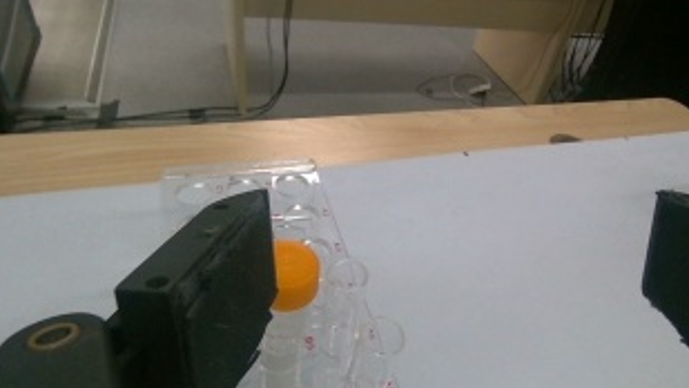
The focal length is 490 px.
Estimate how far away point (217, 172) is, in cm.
24.9
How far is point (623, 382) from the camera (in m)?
0.28
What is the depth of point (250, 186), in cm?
24.9
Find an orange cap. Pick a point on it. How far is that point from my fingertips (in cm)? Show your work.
Where the fingertips would meet: at (452, 218), depth ≈ 11.2 cm
Orange cap: at (297, 259), depth ≈ 15.1 cm
Ahead = object depth - fingertip depth = 15.1 - 11.2 = 3.9 cm
Right of the fingertips ≈ -4.5 cm
Down from the fingertips ≈ 1.4 cm
Straight-line distance = sqrt(ahead^2 + right^2 + down^2) = sqrt(3.9^2 + (-4.5)^2 + 1.4^2) = 6.1 cm
